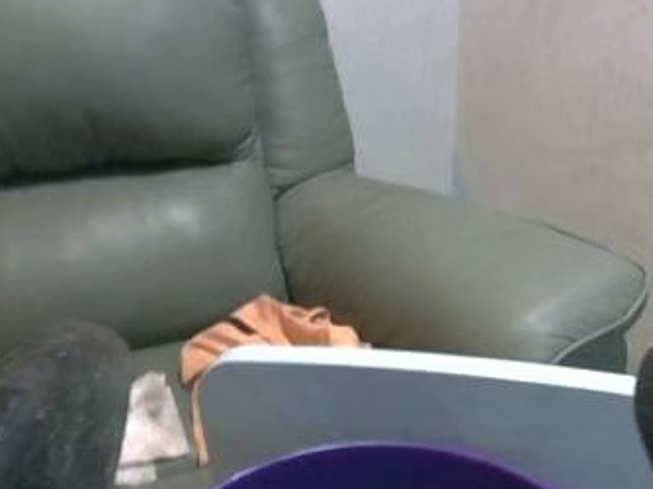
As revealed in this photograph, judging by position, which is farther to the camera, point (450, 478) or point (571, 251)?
point (571, 251)

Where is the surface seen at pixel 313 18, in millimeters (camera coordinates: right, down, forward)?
(-20, -344, 1255)

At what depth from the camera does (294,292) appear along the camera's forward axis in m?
1.111

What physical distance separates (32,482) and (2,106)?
3.315ft

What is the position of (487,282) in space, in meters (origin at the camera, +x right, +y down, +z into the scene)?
(0.175, 0.042, 0.867)

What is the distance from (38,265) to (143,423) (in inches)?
10.75

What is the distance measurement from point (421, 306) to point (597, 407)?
392 millimetres

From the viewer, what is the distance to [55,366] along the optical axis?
0.267ft

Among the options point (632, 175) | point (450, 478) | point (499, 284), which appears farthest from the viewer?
point (632, 175)

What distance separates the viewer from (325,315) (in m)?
1.002

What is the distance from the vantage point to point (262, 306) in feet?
3.329

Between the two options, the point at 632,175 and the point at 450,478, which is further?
the point at 632,175

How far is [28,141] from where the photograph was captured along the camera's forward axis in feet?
3.339

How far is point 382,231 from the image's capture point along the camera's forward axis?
998 mm

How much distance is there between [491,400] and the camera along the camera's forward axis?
0.528m

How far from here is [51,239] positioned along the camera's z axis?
3.303 feet

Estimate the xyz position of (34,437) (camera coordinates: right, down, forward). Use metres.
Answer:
(-0.026, 0.017, 0.070)

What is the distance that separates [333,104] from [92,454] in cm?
118.2

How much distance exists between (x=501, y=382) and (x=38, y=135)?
0.726 m

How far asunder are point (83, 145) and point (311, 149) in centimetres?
32.9

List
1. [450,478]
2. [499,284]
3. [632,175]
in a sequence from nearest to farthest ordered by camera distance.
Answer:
[450,478] → [499,284] → [632,175]

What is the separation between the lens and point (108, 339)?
0.097 meters
